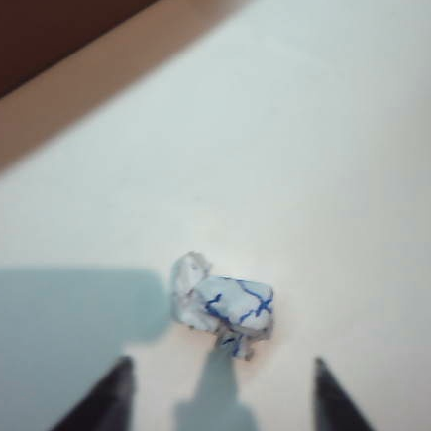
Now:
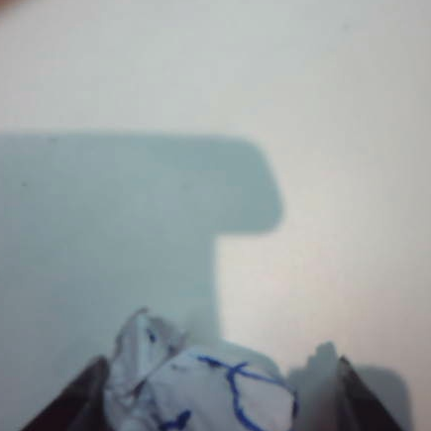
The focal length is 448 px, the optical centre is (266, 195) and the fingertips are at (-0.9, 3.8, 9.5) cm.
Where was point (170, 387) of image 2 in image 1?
[208, 288]
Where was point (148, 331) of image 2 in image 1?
[192, 265]
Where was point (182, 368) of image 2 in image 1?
[212, 281]
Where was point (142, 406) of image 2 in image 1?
[193, 302]
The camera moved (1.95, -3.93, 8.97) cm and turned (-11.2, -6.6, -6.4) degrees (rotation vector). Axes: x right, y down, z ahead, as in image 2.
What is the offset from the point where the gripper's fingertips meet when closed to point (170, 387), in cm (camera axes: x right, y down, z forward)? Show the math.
Same point in image 1: (208, 288)
Lens distortion: small
Without the rotation = (208, 288) rotated by (11.2, 6.6, 6.4) degrees = (256, 195)
Shift in y = 195 - 387 = -192 px
Pixels from centre = 195 - 195 = 0 px
Depth = (focal length * move down - pixels from centre * move ahead) / shift = (448 * (-3.93) - 0 * 8.97) / (-192) = (-1760.64 - 0) / (-192) = -1760.64 / (-192) = 9.2 cm
Right of the camera = (x - centre x) * depth / focal length = (170 - 266) * 9.2 / 448 = -2.0 cm
Down from the camera = (y - centre y) * depth / focal length = (387 - 195) * 9.2 / 448 = 3.9 cm
From the fingertips = (right, down, depth) - fingertips = (-2.0, 3.9, 9.2) - (-0.9, 3.8, 9.5) = (-1.1, 0.1, -0.3) cm
If I closed now, would that point be between the fingertips? yes
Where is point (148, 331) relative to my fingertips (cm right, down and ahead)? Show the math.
Same point in image 1: (192, 265)
Lens distortion: small
Without the rotation = (192, 265) rotated by (11.2, 6.6, 6.4) degrees = (242, 171)
Shift in y = 171 - 331 = -160 px
Pixels from centre = 171 - 195 = -24 px
Depth = (focal length * move down - pixels from centre * move ahead) / shift = (448 * (-3.93) - (-24) * 8.97) / (-160) = (-1760.64 - (-215.28)) / (-160) = -1545.36 / (-160) = 9.7 cm
Right of the camera = (x - centre x) * depth / focal length = (148 - 266) * 9.7 / 448 = -2.6 cm
Down from the camera = (y - centre y) * depth / focal length = (331 - 195) * 9.7 / 448 = 2.9 cm
From the fingertips = (right, down, depth) - fingertips = (-2.6, 2.9, 9.7) - (-0.9, 3.8, 9.5) = (-1.7, -0.9, 0.2) cm
If I closed now, would that point be between the fingertips? maybe
